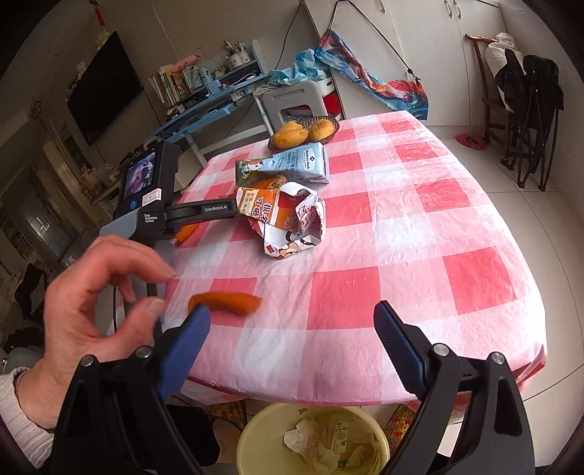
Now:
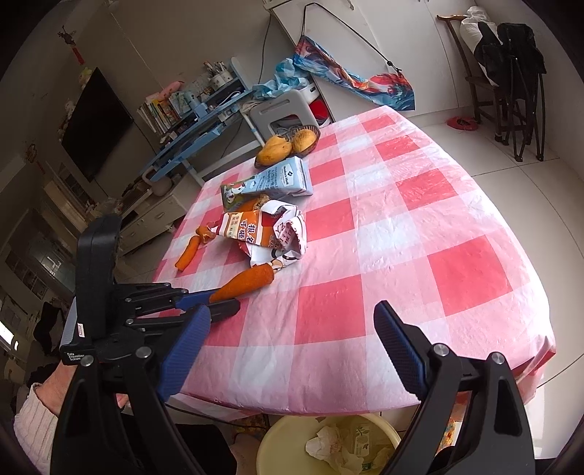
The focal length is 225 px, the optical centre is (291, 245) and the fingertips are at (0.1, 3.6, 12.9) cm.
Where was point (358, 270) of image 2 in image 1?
[375, 262]
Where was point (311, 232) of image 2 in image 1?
[328, 219]
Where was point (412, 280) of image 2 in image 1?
[428, 277]
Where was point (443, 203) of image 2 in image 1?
[459, 211]
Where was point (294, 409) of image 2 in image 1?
[302, 397]
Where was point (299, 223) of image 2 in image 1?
[322, 209]
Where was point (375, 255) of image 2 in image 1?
[393, 249]
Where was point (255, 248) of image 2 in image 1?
[269, 228]
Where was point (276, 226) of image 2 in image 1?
[298, 208]
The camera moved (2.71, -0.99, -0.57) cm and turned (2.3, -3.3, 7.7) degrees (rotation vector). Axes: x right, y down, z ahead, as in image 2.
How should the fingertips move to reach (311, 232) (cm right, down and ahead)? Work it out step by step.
Match in image 1: (328, 219)
Lens distortion: small
Corrected for the turn = (328, 219) rotated by (-2.3, 3.3, -7.7) degrees = (338, 222)
Shift in x = 338 − 311 = 27 px
Pixels from centre = 338 − 291 = 47 px
Depth = (focal length × move right − pixels from centre × move ahead) ÷ shift = (225 × 2.71 − 47 × (-0.57)) ÷ 27 = (609.75 − (-26.79)) ÷ 27 = 636.54 ÷ 27 = 23.6 cm
Right of the camera = (x − centre x) × depth ÷ focal length = (311 − 291) × 23.6 ÷ 225 = 2.1 cm
Down from the camera = (y − centre y) × depth ÷ focal length = (232 − 245) × 23.6 ÷ 225 = -1.4 cm
From the fingertips = (right, down, depth) − fingertips = (2.1, -1.4, 23.6) − (0.1, 3.6, 12.9) = (2.0, -5.0, 10.7) cm
Is that point where the fingertips would close? no
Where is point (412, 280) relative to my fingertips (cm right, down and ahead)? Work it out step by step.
Match in image 1: (428, 277)
Lens distortion: too large to triangulate
Estimated depth ≈ 14.7 cm
Right of the camera ≈ 8.8 cm
Down from the camera ≈ 2.6 cm
From the fingertips = (right, down, depth) − fingertips = (8.8, 2.6, 14.7) − (0.1, 3.6, 12.9) = (8.7, -1.0, 1.8) cm
Is that point where the fingertips would close? no
